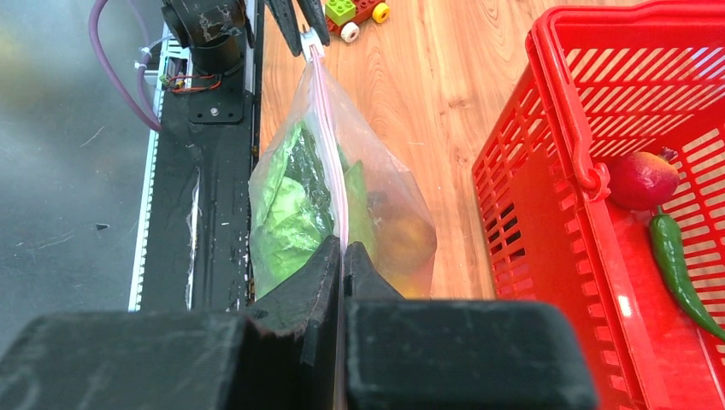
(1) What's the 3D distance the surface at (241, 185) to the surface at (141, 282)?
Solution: Approximately 15.8 cm
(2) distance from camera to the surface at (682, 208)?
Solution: Approximately 46.5 cm
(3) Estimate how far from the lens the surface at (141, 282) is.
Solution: Approximately 41.4 cm
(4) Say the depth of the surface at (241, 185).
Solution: Approximately 46.5 cm
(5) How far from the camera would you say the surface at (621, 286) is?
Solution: Approximately 22.1 cm
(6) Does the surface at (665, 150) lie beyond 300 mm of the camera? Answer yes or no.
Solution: Yes
